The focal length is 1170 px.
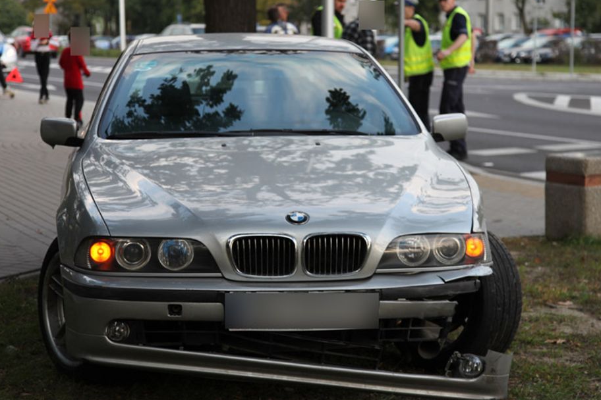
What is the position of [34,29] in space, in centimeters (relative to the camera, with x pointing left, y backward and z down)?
(215, -953, -138)

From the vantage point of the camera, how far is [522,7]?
67.4 meters

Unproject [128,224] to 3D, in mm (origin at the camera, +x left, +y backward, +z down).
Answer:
(660, -4509, 92)

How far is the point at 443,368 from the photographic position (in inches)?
198

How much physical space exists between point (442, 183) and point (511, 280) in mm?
560

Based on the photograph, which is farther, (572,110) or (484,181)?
(572,110)

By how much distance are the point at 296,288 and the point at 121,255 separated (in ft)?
2.24

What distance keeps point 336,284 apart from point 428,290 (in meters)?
0.36

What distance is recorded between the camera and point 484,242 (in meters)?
4.73

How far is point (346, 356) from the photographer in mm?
4779

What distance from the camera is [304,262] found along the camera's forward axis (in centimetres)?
443

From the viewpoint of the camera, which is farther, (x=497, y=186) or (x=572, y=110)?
(x=572, y=110)

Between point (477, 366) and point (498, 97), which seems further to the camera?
point (498, 97)

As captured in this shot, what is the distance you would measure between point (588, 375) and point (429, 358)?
2.31 feet

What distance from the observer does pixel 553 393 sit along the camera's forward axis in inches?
190

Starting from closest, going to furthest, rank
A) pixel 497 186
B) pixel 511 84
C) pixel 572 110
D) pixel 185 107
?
pixel 185 107
pixel 497 186
pixel 572 110
pixel 511 84

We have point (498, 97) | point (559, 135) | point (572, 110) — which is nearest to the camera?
point (559, 135)

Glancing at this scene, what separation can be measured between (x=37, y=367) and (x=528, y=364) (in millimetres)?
2206

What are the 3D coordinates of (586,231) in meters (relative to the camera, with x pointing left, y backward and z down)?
(-2.03, -8.26, 0.22)

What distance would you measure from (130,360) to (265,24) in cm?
6848

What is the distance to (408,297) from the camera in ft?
14.7

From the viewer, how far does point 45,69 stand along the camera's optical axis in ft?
76.4

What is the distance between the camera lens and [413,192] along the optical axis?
4776mm
